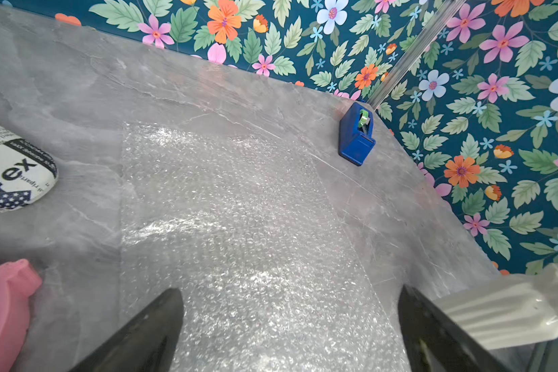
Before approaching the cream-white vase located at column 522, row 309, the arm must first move 9.2 in to the right and 5.3 in down.
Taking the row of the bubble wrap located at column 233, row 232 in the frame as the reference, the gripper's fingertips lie below it.
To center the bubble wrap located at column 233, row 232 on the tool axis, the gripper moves 3.1 in to the left and 4.0 in down.
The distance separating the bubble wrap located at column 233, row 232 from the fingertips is 8.0 in.
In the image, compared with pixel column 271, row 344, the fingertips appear higher.
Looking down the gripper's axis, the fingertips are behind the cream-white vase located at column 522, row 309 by 3.3 in.
